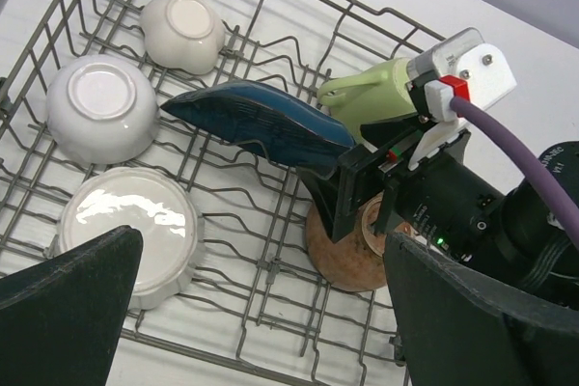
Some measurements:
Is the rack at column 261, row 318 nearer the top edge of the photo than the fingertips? No
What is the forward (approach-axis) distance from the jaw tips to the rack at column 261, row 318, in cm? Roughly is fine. 9 cm
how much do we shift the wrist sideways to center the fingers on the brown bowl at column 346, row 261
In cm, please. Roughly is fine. Right 8 cm
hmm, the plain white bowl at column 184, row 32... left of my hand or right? Left
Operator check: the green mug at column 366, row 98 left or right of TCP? Right
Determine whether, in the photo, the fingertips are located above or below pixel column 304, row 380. Above
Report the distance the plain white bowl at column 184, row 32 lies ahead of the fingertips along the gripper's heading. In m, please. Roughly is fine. 0.33 m
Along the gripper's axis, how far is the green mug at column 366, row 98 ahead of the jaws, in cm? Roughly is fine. 30 cm
